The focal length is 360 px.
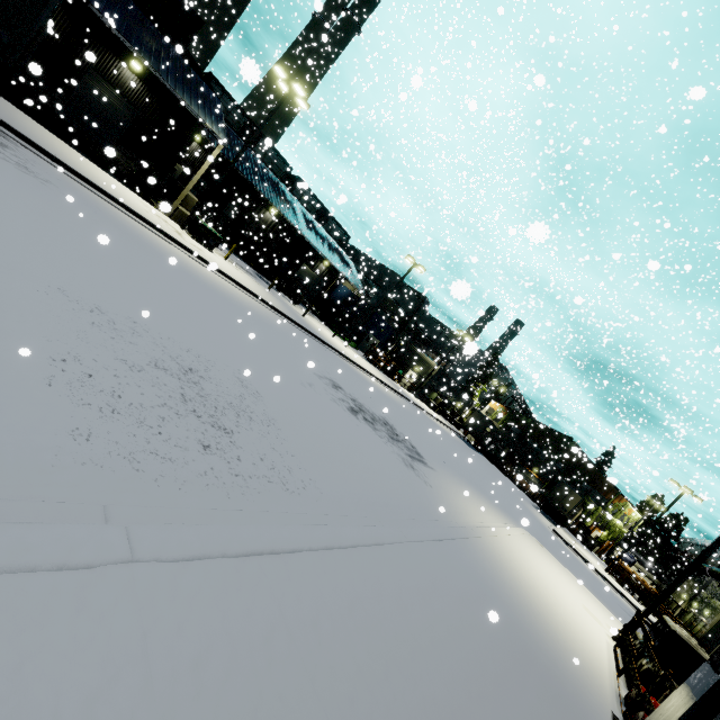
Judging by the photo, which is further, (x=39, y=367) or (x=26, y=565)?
(x=39, y=367)

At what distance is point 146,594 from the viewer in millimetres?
2551

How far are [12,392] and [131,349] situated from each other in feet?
7.78

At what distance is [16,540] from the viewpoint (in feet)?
7.32

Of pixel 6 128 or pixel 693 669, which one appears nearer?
pixel 693 669

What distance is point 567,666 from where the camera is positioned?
711 centimetres

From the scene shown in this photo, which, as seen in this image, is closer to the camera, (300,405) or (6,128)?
(300,405)

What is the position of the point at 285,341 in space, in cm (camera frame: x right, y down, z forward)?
(-330, -82, 1588)

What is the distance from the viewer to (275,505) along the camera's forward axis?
505cm

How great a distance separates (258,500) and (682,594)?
57169mm

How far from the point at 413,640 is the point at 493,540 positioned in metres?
8.39

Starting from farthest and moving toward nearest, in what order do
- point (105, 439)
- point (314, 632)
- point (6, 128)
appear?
point (6, 128)
point (105, 439)
point (314, 632)

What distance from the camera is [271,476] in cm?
563

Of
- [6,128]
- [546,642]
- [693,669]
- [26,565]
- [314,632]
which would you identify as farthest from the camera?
[6,128]

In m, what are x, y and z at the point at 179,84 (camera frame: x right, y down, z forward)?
(-10.09, -15.38, 20.12)

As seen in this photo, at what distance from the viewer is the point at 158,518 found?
3402 mm

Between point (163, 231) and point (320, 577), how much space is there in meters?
16.1

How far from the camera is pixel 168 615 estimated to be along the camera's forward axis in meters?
2.53

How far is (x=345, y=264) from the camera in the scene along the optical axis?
143ft

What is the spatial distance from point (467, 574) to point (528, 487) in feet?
175

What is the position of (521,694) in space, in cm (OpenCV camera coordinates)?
(225, 466, 502)

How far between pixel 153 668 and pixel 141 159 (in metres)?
30.7

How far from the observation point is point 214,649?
2564 millimetres
